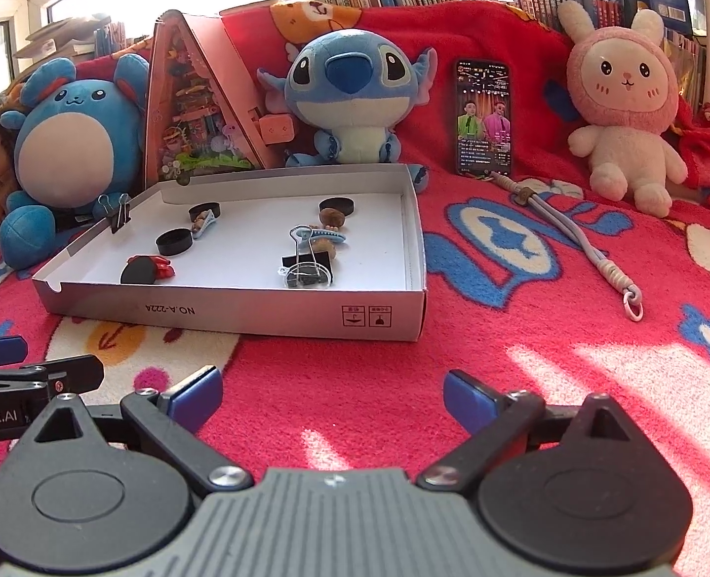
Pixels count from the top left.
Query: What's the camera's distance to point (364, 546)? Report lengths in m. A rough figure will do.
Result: 0.04 m, roughly.
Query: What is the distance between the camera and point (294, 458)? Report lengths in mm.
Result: About 150 mm from the camera.
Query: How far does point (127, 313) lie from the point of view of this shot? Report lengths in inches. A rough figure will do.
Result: It's about 8 in away.
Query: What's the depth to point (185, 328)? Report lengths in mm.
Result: I'd estimate 217 mm.
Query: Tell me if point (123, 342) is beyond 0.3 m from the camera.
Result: nope
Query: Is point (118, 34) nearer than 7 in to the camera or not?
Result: nope
